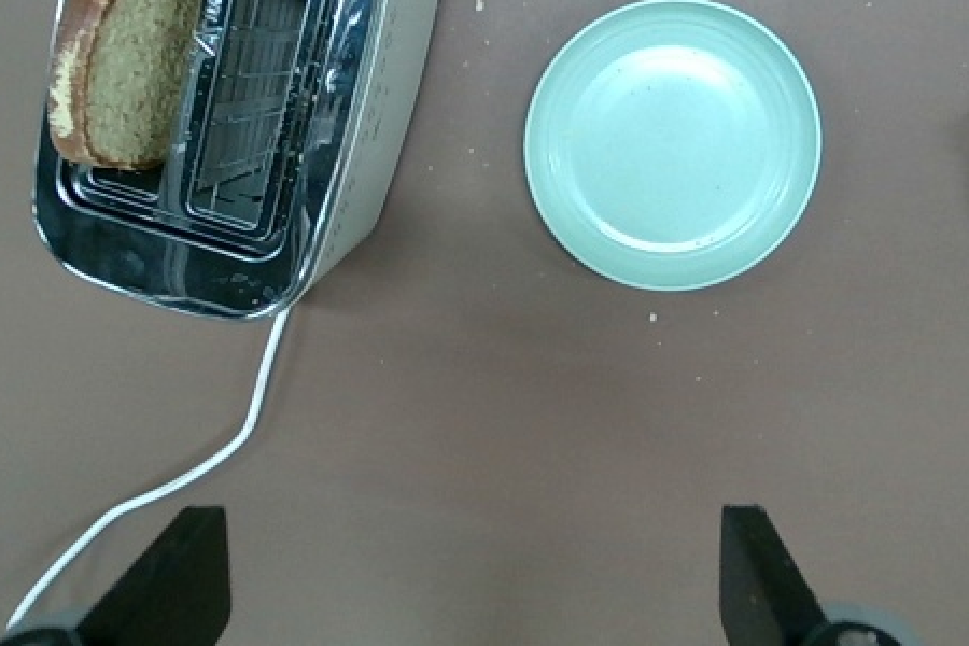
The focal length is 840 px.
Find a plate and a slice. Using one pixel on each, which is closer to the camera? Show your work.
Plate: pixel (675, 117), depth ≈ 57.5 cm
Slice: pixel (128, 20), depth ≈ 37.4 cm
Depths: 37.4 < 57.5
Closer: slice
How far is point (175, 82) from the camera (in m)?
0.432
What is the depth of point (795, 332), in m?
0.606
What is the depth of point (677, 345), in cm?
61.2
